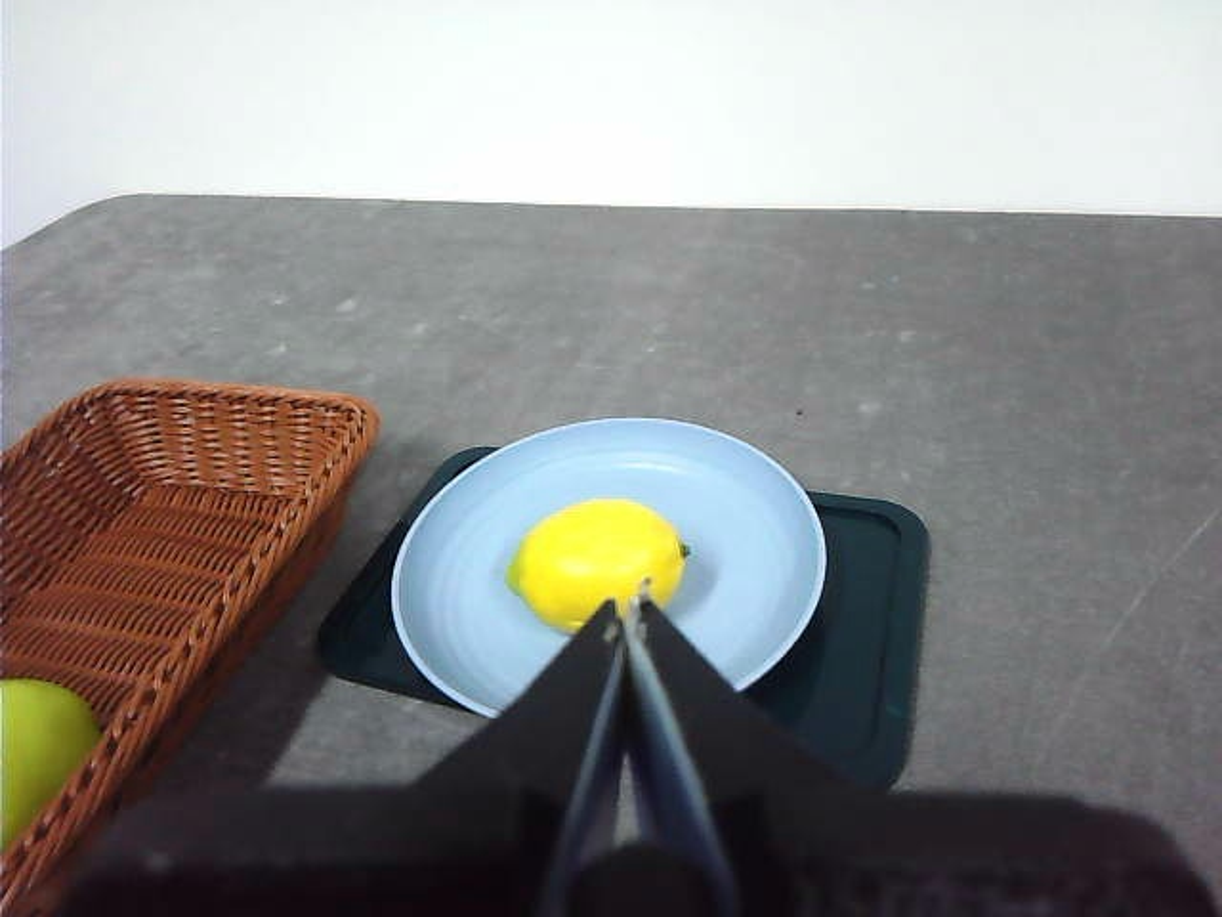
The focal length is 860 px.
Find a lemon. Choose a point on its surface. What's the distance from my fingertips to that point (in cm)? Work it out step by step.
Where the fingertips would meet: at (633, 662), depth ≈ 12.3 cm
Lemon: at (596, 558), depth ≈ 35.7 cm
Ahead = object depth - fingertip depth = 35.7 - 12.3 = 23.4 cm
Right of the fingertips ≈ -1.3 cm
Down from the fingertips ≈ 1.3 cm
Total distance = √(ahead² + right² + down²) = √(23.4² + (-1.3)² + 1.3²) = 23.5 cm
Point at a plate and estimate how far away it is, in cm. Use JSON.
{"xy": [764, 518], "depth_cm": 42.0}
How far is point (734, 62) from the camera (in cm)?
68.5
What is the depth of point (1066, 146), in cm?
65.4
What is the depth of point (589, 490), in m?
0.46
